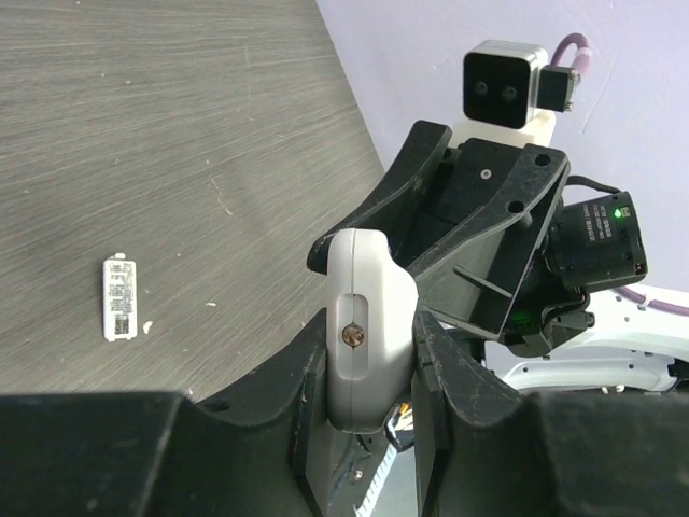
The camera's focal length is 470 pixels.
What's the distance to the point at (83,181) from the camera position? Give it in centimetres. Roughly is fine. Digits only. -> 35
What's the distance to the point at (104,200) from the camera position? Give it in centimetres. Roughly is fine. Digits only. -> 36
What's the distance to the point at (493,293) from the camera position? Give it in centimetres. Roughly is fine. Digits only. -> 23
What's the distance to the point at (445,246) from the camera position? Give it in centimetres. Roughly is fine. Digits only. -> 19
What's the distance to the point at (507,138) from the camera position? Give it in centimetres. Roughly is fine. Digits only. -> 26
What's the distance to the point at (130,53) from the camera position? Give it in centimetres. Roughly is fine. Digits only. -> 41
